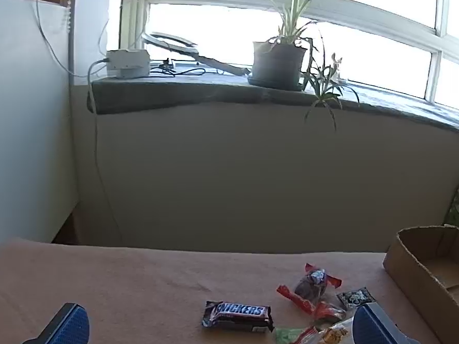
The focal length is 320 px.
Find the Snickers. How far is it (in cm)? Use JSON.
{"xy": [238, 316], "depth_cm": 33.2}
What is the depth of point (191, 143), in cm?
76.2
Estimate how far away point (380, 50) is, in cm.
135.0
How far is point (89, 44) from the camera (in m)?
0.718
